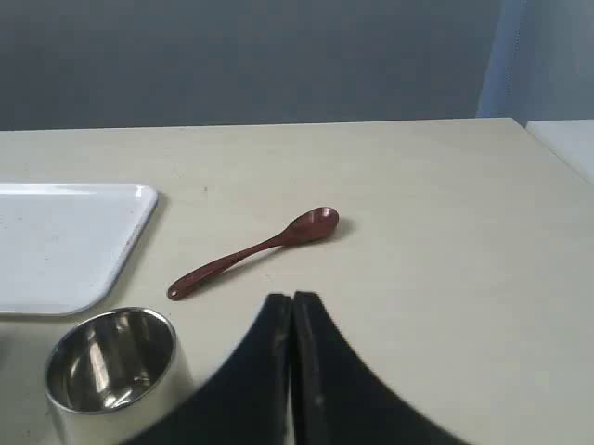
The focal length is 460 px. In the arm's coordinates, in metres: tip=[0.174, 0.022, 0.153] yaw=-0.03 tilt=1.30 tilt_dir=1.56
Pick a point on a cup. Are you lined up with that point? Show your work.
Cup: at (118, 375)
Spot straight below the gripper: below the picture
Gap right in the picture ≈ -0.113 m
Gap up in the picture ≈ 0.089 m
Picture right, in the arm's axes = (cos(yaw), sin(yaw)) = (cos(-0.03), sin(-0.03)) = (1.000, -0.030)
Picture up, in the arm's axes = (-sin(yaw), cos(yaw)) = (0.030, 1.000)
Move = gap right * picture right + gap up * picture up = -0.113 * (1.000, -0.030) + 0.089 * (0.030, 1.000) = (-0.110, 0.092) m
New position = tip + move = (0.174, 0.022) + (-0.110, 0.092) = (0.064, 0.114) m
Distance to move = sqrt((-0.110)^2 + 0.092^2) = 0.143 m
Lined up (within 0.02 m)? 0.143 >= 0.02, so no
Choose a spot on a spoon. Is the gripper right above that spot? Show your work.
Spoon: at (318, 222)
Spot straight below the gripper: below the picture
Gap right in the picture ≈ 0.018 m
Gap up in the picture ≈ 0.274 m
Picture right, in the arm's axes = (cos(yaw), sin(yaw)) = (cos(-0.03), sin(-0.03)) = (1.000, -0.030)
Picture up, in the arm's axes = (-sin(yaw), cos(yaw)) = (0.030, 1.000)
Move = gap right * picture right + gap up * picture up = 0.018 * (1.000, -0.030) + 0.274 * (0.030, 1.000) = (0.026, 0.273) m
New position = tip + move = (0.174, 0.022) + (0.026, 0.273) = (0.200, 0.295) m
Distance to move = sqrt(0.026^2 + 0.273^2) = 0.274 m
Lined up (within 0.02 m)? 0.274 >= 0.02, so no
